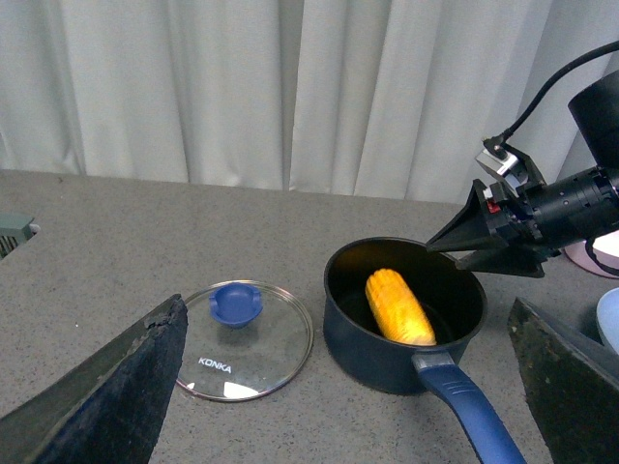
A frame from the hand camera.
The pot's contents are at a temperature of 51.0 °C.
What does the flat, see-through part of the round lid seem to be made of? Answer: Clear glass or plastic
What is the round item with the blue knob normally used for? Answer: Covering a pot or pan
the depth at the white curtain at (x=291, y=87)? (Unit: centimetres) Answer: About 64.7 cm
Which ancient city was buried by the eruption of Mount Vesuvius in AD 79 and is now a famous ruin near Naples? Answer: The city was Pompeii.
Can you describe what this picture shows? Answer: A dark pot with a blue handle holds a yellow-orange object on a grey-brown surface, with a round lid beside it, a pale curtain-like backdrop behind and a black robotic gripper at the right.
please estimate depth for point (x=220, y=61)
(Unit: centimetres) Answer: About 62.3 cm
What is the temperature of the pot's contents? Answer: The pot's contents are at 51.0 °C.
